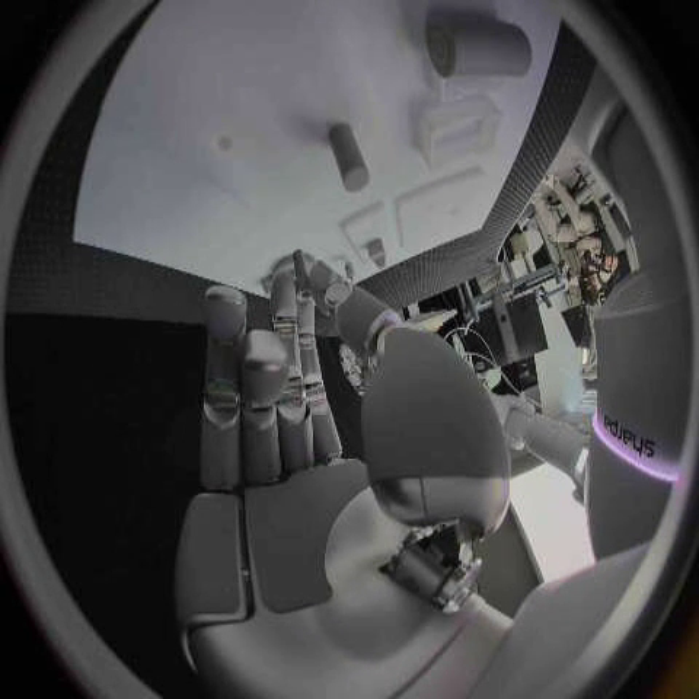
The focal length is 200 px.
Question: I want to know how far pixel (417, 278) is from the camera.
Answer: Roughly 0.454m.

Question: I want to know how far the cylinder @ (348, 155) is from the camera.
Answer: Roughly 0.091m.

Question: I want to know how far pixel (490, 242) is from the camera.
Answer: Roughly 0.356m.

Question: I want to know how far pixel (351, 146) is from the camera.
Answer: Roughly 0.092m.

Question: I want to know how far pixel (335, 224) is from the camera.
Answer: Roughly 0.202m.

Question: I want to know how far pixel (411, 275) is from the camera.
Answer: Roughly 0.428m.

